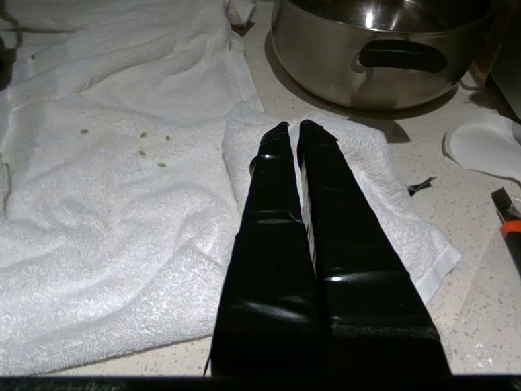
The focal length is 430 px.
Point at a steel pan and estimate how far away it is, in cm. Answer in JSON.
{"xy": [378, 14], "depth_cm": 56.9}
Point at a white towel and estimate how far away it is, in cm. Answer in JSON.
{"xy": [106, 178], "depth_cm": 39.0}
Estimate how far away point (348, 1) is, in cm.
57.4
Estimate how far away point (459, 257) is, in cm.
33.7
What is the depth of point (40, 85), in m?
0.47
